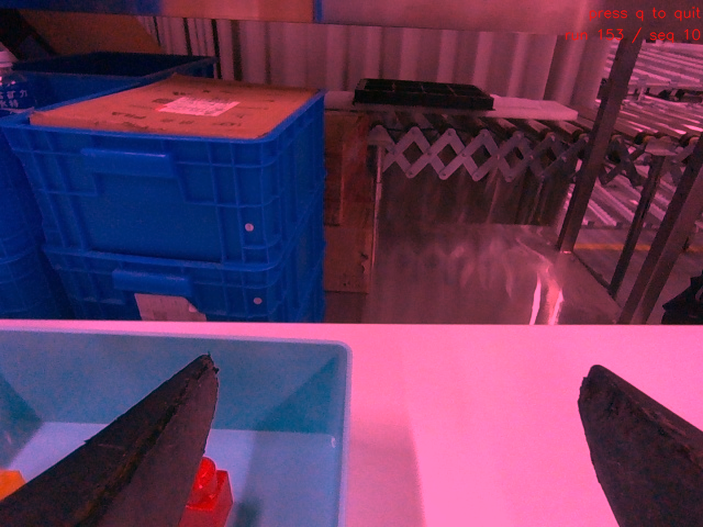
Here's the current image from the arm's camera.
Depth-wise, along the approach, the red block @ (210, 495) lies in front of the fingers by 10.2 cm.
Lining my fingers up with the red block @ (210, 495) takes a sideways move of 11.0 cm to the left.
